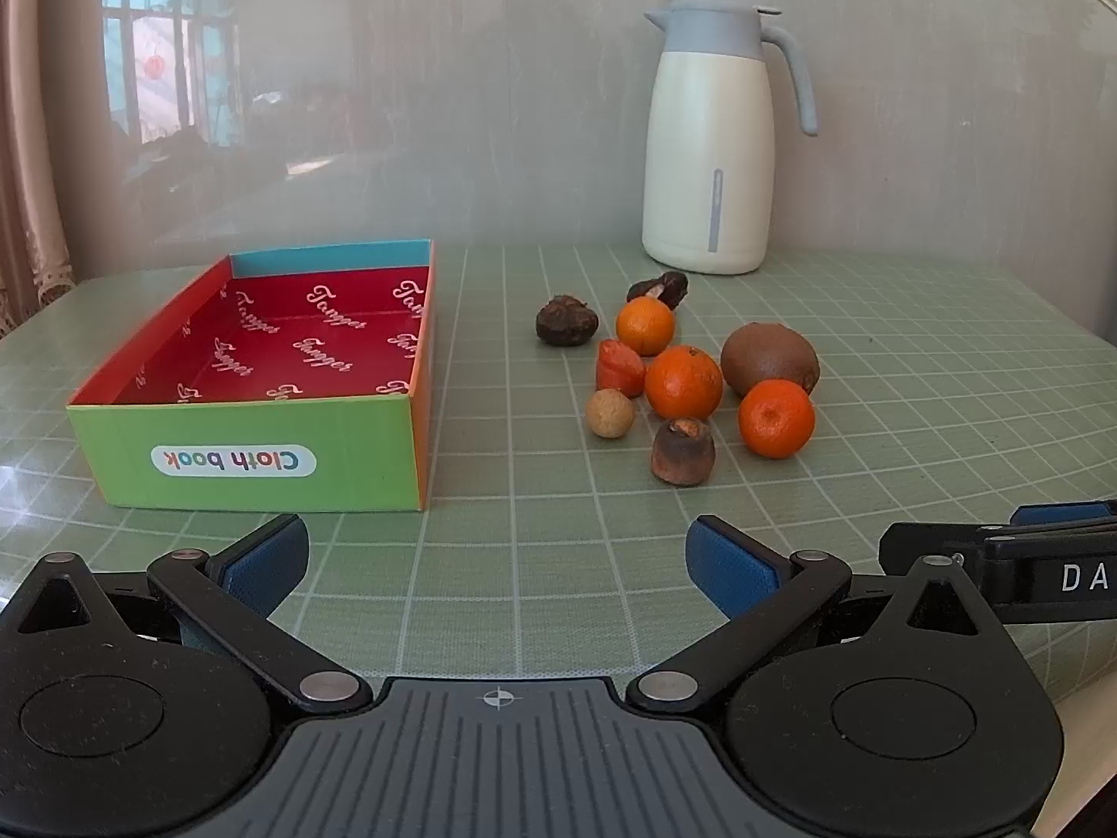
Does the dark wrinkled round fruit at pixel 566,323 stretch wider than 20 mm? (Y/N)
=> Y
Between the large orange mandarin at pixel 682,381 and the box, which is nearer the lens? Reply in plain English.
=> The box and the large orange mandarin at pixel 682,381 differ in depth, and the closer of them is the box.
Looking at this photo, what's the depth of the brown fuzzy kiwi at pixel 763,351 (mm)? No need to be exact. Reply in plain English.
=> Measured from the camera, the brown fuzzy kiwi at pixel 763,351 is 283 mm away.
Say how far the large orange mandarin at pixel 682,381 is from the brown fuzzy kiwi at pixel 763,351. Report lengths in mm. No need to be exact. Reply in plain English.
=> The large orange mandarin at pixel 682,381 and the brown fuzzy kiwi at pixel 763,351 are 54 mm apart.
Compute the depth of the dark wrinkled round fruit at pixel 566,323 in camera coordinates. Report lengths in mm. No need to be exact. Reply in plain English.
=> The dark wrinkled round fruit at pixel 566,323 lies at roughly 362 mm from the camera.
